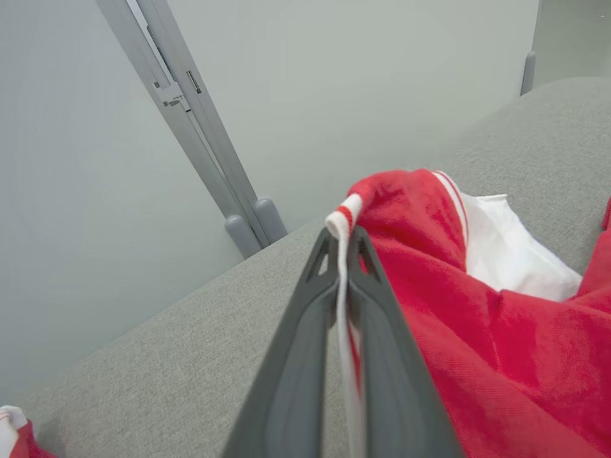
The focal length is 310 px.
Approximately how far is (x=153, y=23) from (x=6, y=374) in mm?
620

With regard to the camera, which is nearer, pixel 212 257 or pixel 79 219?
pixel 79 219

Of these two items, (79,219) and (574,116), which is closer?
(574,116)

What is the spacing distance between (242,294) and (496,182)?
11.73 inches

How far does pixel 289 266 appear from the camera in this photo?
0.318 m

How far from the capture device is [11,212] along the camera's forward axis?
0.447m

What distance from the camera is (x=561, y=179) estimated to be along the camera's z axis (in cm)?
30.1

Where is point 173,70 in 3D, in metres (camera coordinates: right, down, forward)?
(-0.190, -0.229, 0.453)

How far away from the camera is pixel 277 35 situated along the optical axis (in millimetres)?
486

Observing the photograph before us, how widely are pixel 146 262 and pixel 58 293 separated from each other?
0.135 metres

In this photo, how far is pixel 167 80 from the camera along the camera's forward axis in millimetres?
456

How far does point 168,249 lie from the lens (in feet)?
1.912

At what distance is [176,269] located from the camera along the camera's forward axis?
0.611 m

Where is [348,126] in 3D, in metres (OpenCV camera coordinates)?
(0.089, -0.211, 0.628)

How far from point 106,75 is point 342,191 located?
18.25 inches

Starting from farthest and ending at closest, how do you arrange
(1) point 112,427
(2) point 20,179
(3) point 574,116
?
(2) point 20,179 → (3) point 574,116 → (1) point 112,427

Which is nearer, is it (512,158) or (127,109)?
(512,158)

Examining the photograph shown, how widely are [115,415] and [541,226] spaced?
15.29 inches

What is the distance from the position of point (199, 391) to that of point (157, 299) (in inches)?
17.04

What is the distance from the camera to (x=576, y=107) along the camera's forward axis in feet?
1.339

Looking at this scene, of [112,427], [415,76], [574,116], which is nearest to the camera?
[112,427]

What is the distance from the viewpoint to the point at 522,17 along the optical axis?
0.699 meters

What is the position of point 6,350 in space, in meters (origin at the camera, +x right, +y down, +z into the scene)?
(-0.489, 0.199, 0.530)
